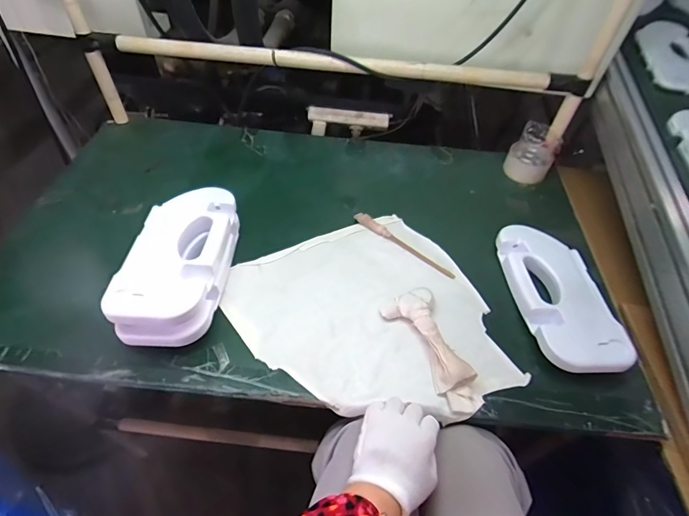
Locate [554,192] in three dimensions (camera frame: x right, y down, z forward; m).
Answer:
(0.422, -0.131, 0.783)

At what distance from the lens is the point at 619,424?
49.5cm

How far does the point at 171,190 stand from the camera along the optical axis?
2.417 feet

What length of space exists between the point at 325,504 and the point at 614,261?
1.943ft

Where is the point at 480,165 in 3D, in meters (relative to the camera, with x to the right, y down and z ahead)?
(0.280, -0.190, 0.802)

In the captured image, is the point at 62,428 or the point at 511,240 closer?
the point at 511,240

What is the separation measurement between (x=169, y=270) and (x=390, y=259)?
1.112ft

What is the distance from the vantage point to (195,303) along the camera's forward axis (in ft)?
1.639

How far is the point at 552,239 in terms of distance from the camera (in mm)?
643

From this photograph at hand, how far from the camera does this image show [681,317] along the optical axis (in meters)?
0.487

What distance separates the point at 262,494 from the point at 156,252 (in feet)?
2.750

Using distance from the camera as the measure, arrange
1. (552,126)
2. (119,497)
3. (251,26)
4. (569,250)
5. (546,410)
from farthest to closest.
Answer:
(119,497), (552,126), (251,26), (569,250), (546,410)

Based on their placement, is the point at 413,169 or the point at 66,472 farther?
the point at 66,472

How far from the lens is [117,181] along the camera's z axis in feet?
2.410

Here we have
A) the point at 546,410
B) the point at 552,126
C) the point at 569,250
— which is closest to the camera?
the point at 546,410

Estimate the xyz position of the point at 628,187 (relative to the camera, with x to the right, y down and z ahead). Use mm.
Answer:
(472, -117, 645)

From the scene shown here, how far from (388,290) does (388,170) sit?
328 mm

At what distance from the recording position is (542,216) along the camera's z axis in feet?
2.415

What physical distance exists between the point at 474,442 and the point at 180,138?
77.7 centimetres

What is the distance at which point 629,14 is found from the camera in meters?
0.632

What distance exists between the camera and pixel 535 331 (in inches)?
21.55

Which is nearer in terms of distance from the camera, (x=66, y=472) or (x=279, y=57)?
(x=279, y=57)

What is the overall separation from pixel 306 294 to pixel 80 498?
1.007 metres
